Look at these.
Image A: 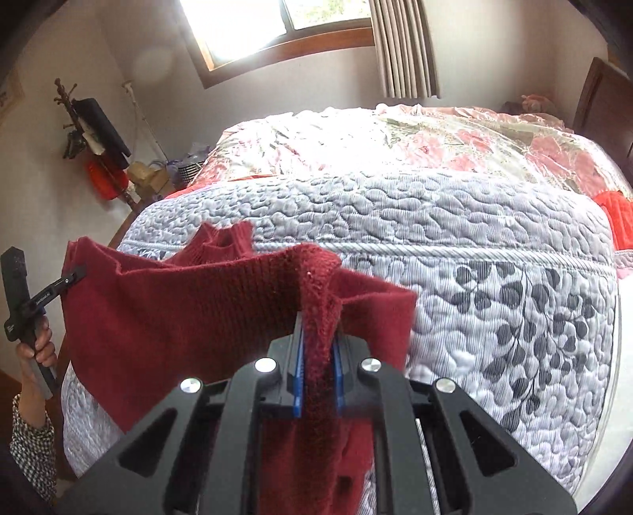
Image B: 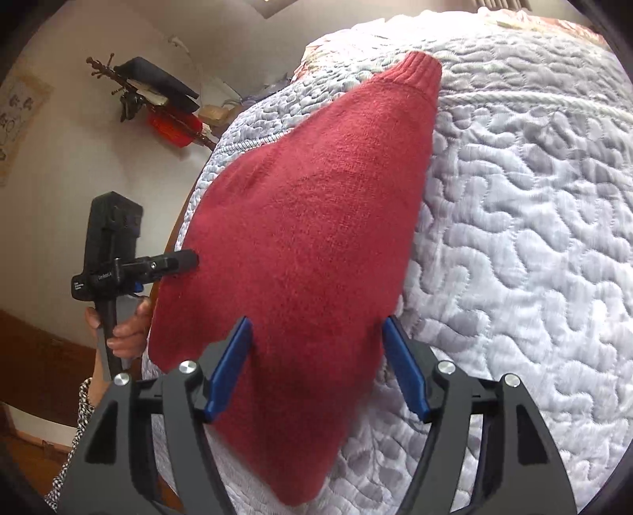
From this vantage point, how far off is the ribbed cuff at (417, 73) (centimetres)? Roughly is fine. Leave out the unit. 15
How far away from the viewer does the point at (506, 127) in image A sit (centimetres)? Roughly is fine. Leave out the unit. 65
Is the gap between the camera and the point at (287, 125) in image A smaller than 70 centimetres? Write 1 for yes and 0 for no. 0
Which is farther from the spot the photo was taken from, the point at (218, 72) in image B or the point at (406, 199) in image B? point at (218, 72) in image B
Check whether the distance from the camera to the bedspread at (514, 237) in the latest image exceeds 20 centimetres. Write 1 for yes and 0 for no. 0
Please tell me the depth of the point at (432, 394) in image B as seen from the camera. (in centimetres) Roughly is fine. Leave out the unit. 7
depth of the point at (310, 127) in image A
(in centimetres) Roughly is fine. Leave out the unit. 99
